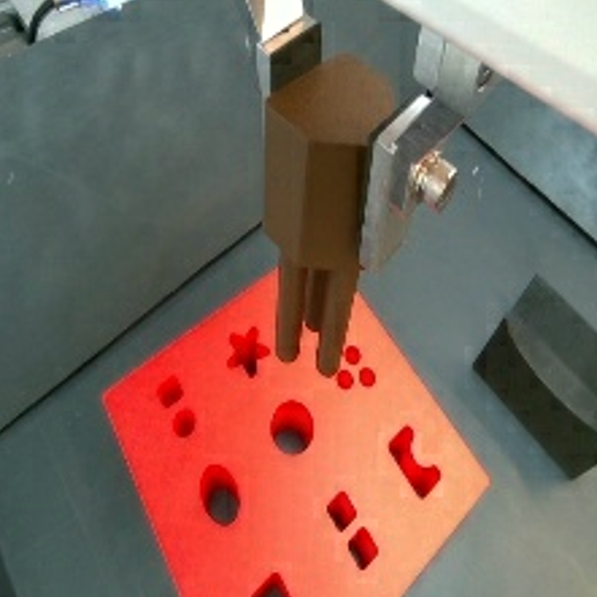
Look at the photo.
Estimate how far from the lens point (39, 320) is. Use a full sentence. The range from the camera to point (39, 320) is 0.382 m.
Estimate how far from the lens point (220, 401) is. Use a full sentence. The range from the camera to point (220, 401) is 0.353 m.
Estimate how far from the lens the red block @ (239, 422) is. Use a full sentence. The range from the camera to the red block @ (239, 422) is 0.347 m.
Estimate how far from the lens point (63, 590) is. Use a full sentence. The range from the camera to point (63, 590) is 0.333 m.
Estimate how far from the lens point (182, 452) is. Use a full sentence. The range from the camera to point (182, 452) is 0.334 m.
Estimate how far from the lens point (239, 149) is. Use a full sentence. The range from the camera to point (239, 149) is 0.469 m.
